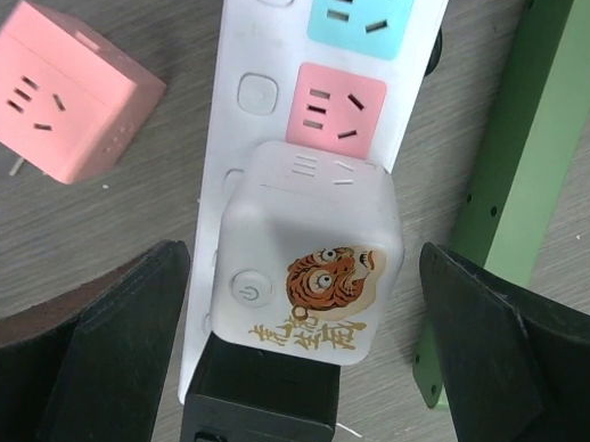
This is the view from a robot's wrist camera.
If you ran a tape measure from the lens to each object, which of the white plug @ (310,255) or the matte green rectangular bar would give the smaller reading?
the white plug

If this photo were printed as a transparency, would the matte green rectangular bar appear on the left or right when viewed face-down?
left

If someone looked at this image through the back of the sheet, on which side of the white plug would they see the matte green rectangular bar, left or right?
left

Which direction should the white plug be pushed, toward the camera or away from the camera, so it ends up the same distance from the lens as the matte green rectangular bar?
away from the camera

